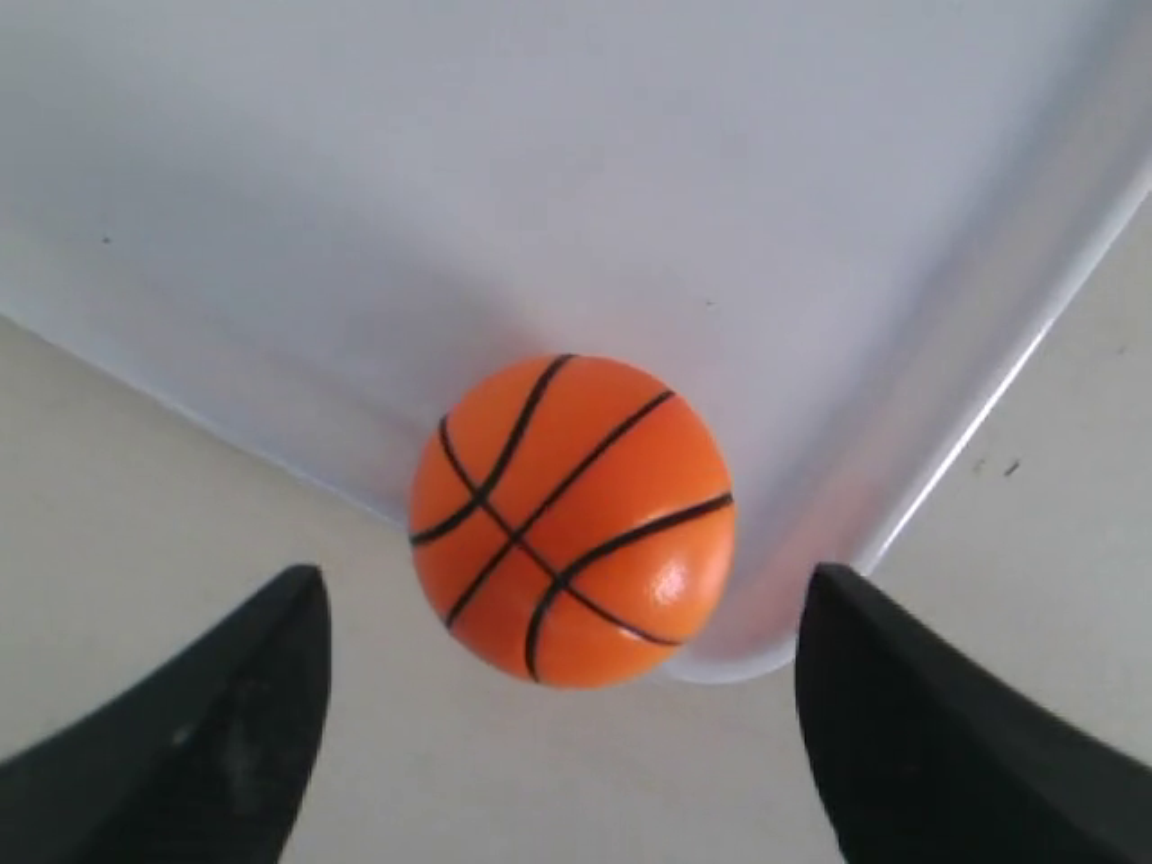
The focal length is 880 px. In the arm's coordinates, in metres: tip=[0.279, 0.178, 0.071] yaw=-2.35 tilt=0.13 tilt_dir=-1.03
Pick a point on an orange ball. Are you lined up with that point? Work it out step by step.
Orange ball: at (571, 522)
Where the gripper would land: (564, 573)
Offset right in the picture ≈ 0.001 m
Offset up in the picture ≈ 0.008 m
Picture right, in the arm's axes = (cos(yaw), sin(yaw)) = (cos(-2.35), sin(-2.35)) = (-0.703, -0.711)
Picture up, in the arm's axes = (-sin(yaw), cos(yaw)) = (0.711, -0.703)
Move = offset right · picture right + offset up · picture up = 0.001 · (-0.703, -0.711) + 0.008 · (0.711, -0.703) = (0.005, -0.006) m
Target = tip + move = (0.279, 0.178) + (0.005, -0.006) = (0.284, 0.172) m
Distance to move = √(0.005² + (-0.006)²) = 0.008 m
Lined up (within 0.02 m)? 0.008 < 0.02, so yes
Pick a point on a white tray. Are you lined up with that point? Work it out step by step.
White tray: at (540, 198)
Where the gripper would land: (564, 573)
Offset right in the picture ≈ -0.005 m
Offset up in the picture ≈ 0.056 m
Picture right, in the arm's axes = (cos(yaw), sin(yaw)) = (cos(-2.35), sin(-2.35)) = (-0.703, -0.711)
Picture up, in the arm's axes = (-sin(yaw), cos(yaw)) = (0.711, -0.703)
Move = offset right · picture right + offset up · picture up = -0.005 · (-0.703, -0.711) + 0.056 · (0.711, -0.703) = (0.043, -0.036) m
Target = tip + move = (0.279, 0.178) + (0.043, -0.036) = (0.322, 0.142) m
Distance to move = √(0.043² + (-0.036)²) = 0.056 m
Lined up (within 0.02 m)? 0.056 ≥ 0.02, so no
